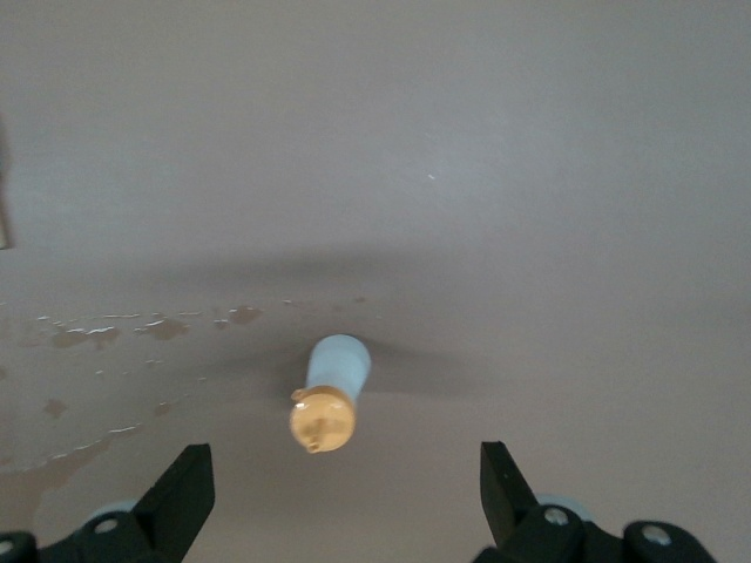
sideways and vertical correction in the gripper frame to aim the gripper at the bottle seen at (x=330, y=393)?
Left by 2.8 cm and down by 5.9 cm
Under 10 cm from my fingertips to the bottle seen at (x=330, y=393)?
No
